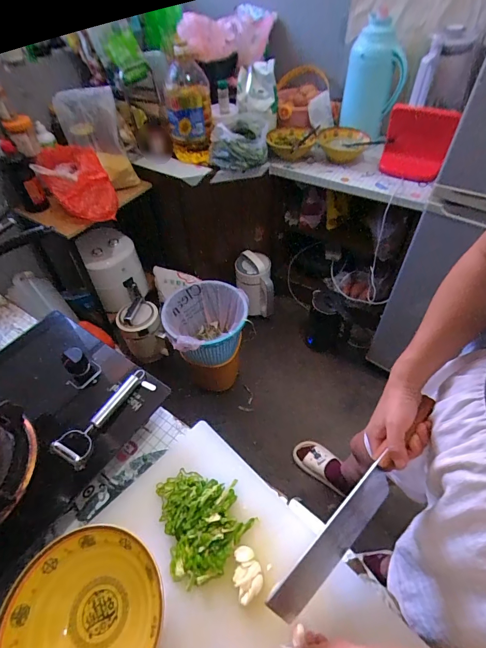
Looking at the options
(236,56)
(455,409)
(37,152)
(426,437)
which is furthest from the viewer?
(236,56)

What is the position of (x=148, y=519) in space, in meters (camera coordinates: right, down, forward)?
(-0.146, 0.301, 0.523)

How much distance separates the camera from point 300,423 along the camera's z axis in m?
1.391

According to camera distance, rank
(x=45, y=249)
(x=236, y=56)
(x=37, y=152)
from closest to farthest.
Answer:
(x=37, y=152) → (x=45, y=249) → (x=236, y=56)

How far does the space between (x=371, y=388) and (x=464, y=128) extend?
98.1 cm

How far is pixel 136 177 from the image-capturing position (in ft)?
4.417

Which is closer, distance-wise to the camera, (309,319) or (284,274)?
(309,319)

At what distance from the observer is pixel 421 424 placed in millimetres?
446

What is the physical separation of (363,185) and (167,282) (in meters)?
0.944

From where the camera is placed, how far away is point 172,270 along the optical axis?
1.609 m

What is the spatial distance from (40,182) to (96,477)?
3.455ft

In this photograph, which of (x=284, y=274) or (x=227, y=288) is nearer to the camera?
(x=227, y=288)

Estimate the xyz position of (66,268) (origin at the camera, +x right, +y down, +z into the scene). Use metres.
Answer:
(-0.711, -0.224, 1.366)

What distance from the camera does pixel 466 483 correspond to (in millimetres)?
360

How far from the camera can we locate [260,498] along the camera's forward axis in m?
0.535

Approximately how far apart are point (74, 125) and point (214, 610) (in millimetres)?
1504

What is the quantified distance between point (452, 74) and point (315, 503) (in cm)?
151.6

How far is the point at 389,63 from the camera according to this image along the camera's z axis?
4.111ft

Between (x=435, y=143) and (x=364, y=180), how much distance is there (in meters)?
0.273

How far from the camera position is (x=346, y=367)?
1.492 metres

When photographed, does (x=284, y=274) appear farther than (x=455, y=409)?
Yes

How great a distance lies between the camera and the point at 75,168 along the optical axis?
3.797 feet

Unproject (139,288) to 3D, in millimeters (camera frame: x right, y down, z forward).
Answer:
(-500, -174, 1643)
